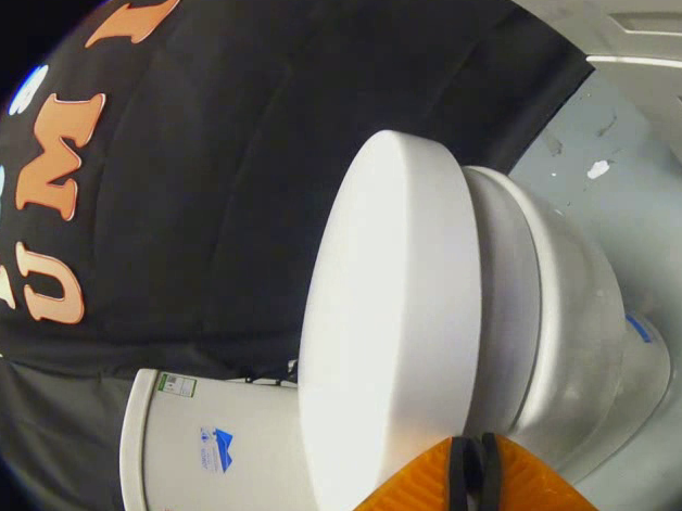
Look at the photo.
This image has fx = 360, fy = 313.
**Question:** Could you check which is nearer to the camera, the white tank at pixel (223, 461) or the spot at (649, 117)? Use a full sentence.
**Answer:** For the white tank at pixel (223, 461) versus the spot at (649, 117), closer to the camera is the spot at (649, 117).

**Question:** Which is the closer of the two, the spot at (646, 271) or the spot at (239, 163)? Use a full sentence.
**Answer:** In the depth comparison of the spot at (646, 271) and the spot at (239, 163), the closer one is the spot at (646, 271).

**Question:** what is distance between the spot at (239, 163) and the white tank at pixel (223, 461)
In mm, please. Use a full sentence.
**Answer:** Measured in 3D, the distance from the spot at (239, 163) to the white tank at pixel (223, 461) is 737 millimeters.

